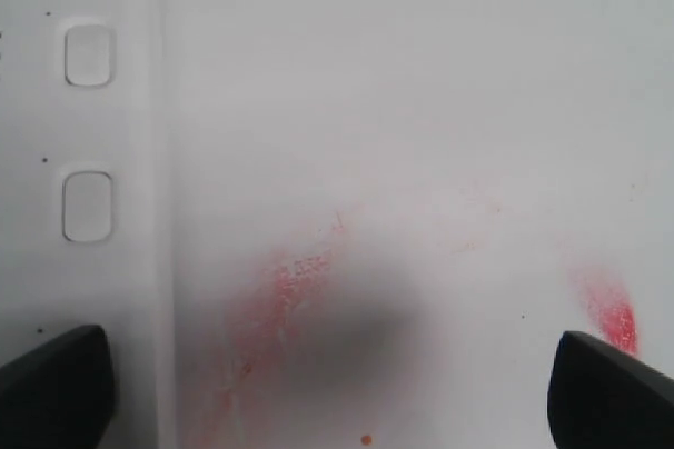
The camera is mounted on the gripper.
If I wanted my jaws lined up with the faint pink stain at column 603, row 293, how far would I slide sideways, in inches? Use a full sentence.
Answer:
The side-to-side move that centers the gripper on the faint pink stain at column 603, row 293 is 3.4 inches right.
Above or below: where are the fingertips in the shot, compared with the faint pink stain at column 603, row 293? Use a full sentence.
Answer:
The fingertips appear below the faint pink stain at column 603, row 293 in the shot.
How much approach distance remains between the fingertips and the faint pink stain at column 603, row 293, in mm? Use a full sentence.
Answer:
The remaining forward travel before the fingers are even with the faint pink stain at column 603, row 293 is 54 millimeters.
